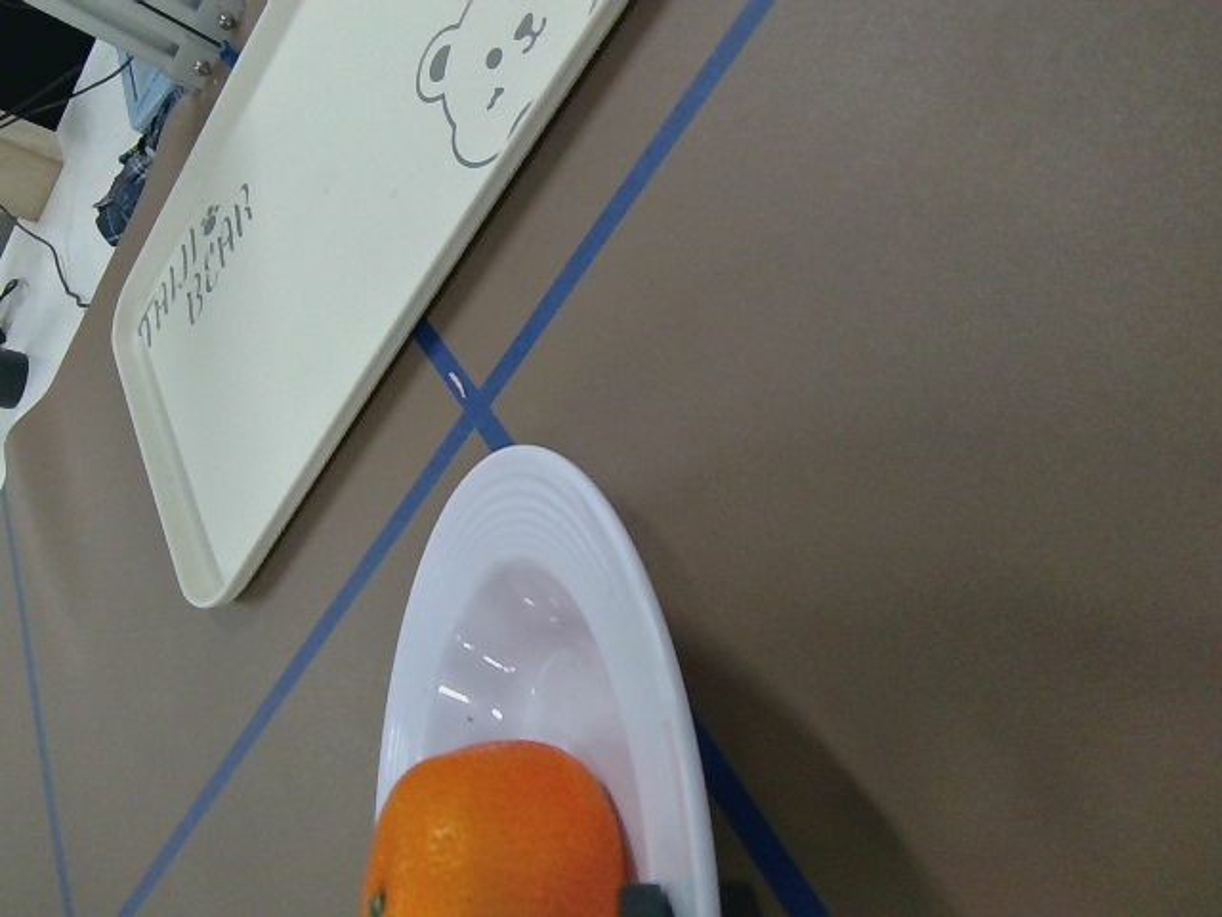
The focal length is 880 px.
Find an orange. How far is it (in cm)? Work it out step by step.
Location: (493, 830)
Edge pixels: (377, 828), (619, 828)
Size in pixels = 619 - 377 = 242 px
True size ~ 5.6 cm
Distance from the camera = focal length * true size / size in pixels = 880 * 5.6 / 242 = 20.4 cm
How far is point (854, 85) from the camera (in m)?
0.254
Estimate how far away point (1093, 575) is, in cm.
19.2
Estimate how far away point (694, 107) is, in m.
0.292
